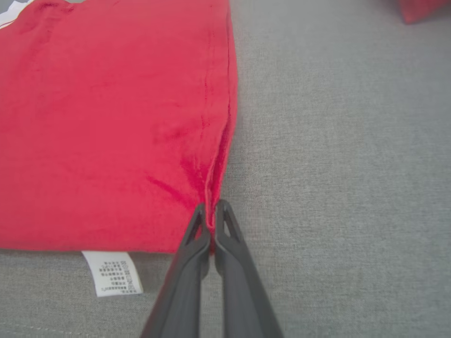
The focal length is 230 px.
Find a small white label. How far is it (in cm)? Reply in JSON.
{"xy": [117, 263], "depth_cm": 13.0}
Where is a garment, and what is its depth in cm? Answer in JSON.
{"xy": [73, 106], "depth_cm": 19.4}
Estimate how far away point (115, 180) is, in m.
0.157
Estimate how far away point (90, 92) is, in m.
0.197
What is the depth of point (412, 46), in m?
0.171
